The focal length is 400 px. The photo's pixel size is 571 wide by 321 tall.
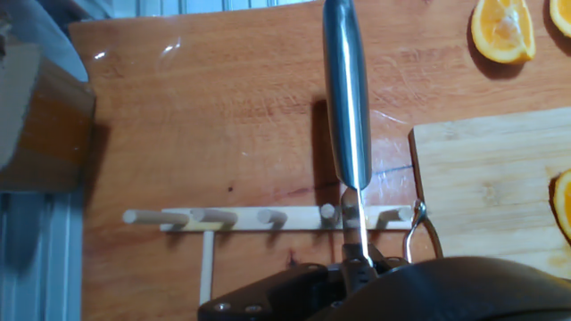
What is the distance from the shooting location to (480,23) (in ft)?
1.162

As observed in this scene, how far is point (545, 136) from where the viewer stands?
33.2cm

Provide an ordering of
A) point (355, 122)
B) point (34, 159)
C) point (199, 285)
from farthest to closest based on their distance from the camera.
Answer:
point (199, 285) > point (34, 159) > point (355, 122)

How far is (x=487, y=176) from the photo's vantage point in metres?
0.331

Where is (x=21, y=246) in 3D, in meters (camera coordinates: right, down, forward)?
(-0.253, 0.079, 0.379)

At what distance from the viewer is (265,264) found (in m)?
0.352

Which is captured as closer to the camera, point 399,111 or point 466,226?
point 466,226

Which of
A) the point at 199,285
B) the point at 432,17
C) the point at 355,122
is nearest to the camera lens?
the point at 355,122

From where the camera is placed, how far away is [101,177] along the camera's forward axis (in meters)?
0.381

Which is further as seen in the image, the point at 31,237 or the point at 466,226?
the point at 31,237

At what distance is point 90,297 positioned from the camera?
0.361 meters

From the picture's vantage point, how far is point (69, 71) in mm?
377

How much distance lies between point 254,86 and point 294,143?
2.70 inches

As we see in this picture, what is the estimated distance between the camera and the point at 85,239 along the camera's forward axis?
37.2cm

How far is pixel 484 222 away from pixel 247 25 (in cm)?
27.9

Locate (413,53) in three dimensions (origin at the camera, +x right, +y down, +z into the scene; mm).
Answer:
(113, -101, 374)

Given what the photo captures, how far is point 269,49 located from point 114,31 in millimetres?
158

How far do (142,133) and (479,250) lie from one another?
12.36 inches

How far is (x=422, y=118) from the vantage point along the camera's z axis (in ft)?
1.188

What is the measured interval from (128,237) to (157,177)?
6.0 cm

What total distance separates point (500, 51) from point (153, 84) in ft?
1.030

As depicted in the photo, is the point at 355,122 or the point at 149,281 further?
the point at 149,281

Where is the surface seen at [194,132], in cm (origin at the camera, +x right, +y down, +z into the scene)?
(-9.2, -2.8, 38.2)
